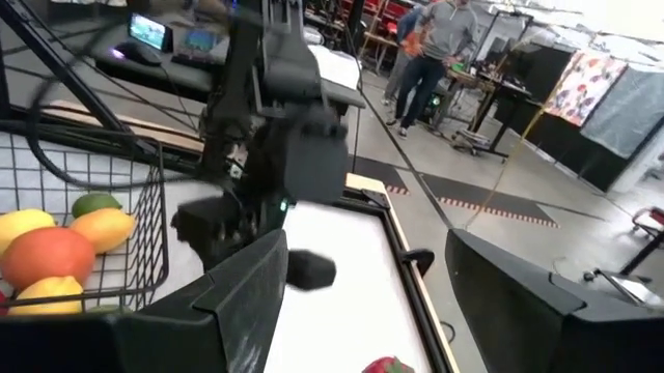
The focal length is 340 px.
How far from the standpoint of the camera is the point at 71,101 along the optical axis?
715mm

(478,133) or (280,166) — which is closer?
(280,166)

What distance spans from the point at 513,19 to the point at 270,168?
18.851 feet

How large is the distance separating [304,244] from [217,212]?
307 millimetres

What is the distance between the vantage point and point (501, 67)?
4.186 metres

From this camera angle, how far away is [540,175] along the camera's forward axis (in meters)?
4.618

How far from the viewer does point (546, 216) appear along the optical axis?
3406 millimetres

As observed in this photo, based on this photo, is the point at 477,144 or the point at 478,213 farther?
the point at 477,144

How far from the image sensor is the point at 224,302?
2.46 inches

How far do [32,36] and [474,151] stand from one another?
4.646 meters

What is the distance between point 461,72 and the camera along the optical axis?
477.2 cm

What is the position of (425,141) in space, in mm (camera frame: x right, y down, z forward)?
(1151, -600, 4313)

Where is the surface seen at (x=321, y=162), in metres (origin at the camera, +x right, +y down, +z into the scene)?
(-0.013, -0.022, 0.283)

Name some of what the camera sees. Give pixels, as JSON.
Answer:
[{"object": "person", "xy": [427, 47]}]

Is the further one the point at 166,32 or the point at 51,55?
the point at 166,32

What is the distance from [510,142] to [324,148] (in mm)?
5503

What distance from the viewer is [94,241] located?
1.312ft

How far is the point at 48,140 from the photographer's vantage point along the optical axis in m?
0.592
